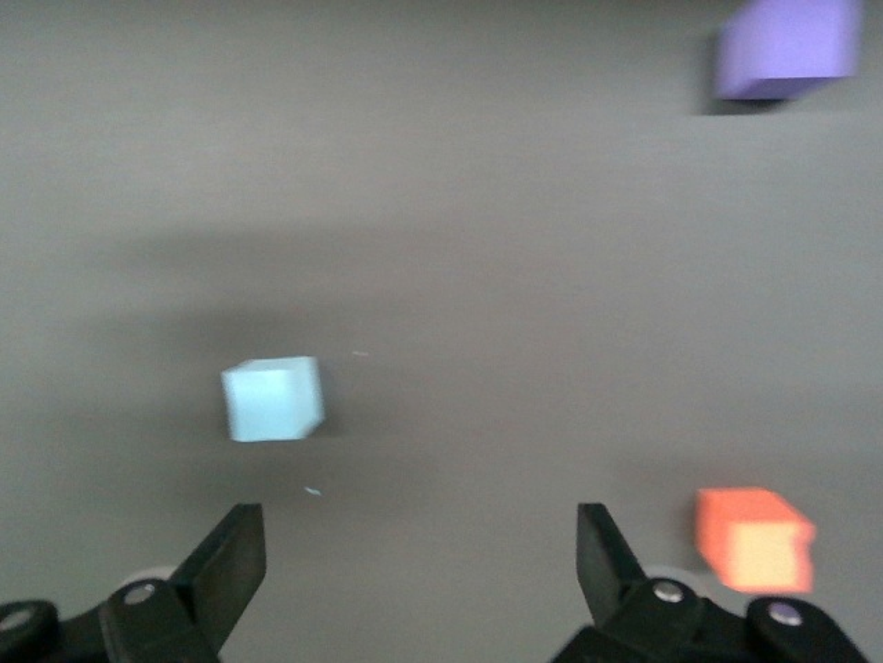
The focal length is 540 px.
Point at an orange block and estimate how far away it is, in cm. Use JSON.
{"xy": [752, 540], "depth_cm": 45.7}
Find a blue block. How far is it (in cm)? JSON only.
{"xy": [272, 399], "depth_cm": 45.0}
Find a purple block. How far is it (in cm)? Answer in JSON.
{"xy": [787, 47], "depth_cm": 39.4}
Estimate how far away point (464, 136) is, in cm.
47.1
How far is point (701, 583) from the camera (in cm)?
52.8
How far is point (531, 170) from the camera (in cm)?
47.3
